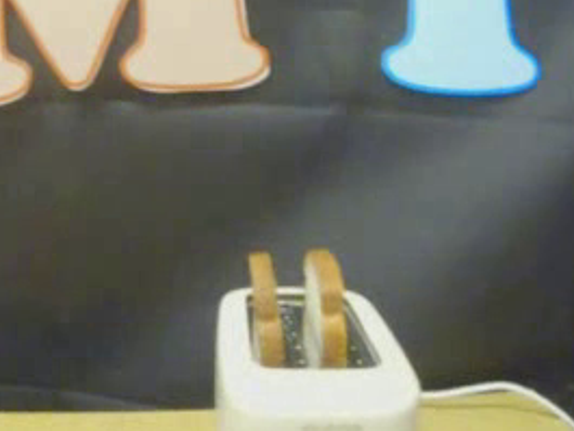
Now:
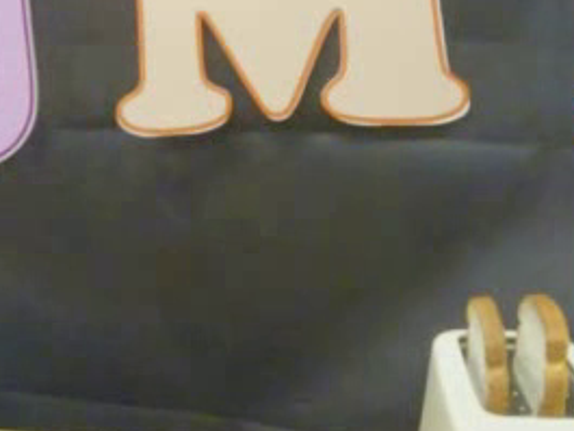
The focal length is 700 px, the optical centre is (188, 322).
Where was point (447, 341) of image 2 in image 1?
[234, 299]
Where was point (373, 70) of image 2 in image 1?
[171, 38]
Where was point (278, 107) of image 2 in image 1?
[77, 77]
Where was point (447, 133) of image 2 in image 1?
[246, 97]
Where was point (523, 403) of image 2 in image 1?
[302, 357]
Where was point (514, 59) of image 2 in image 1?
[319, 24]
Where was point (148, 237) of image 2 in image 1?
out of view
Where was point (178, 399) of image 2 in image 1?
out of view
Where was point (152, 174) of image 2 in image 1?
out of view
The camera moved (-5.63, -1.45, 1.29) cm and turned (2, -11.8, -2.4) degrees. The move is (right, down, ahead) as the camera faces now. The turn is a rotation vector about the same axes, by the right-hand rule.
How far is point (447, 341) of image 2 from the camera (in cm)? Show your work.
Same point in image 1: (234, 299)
Lens distortion: too large to triangulate
Depth by eye ~ 54.2 cm
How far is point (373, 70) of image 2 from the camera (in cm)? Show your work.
Same point in image 1: (171, 38)
Lens distortion: too large to triangulate
Depth by eye ~ 66.3 cm
